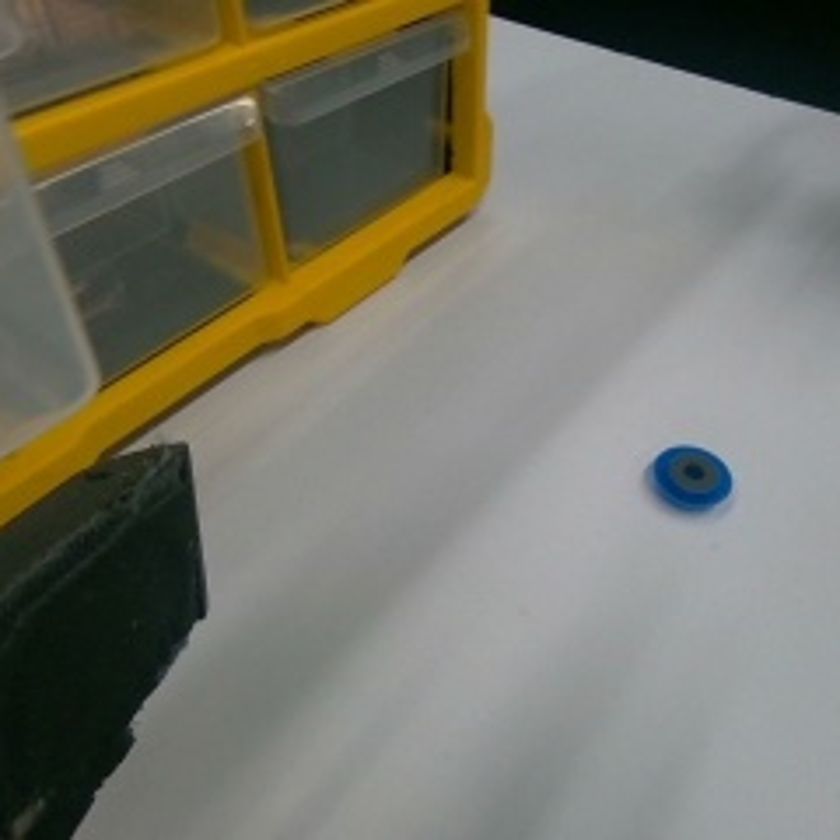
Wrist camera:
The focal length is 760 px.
Horizontal move in the image needed to bring the organizer located at (152, 215) to the blue disc: right.
Along the image's vertical axis, the blue disc is displaced from the organizer located at (152, 215) in this direction: down.
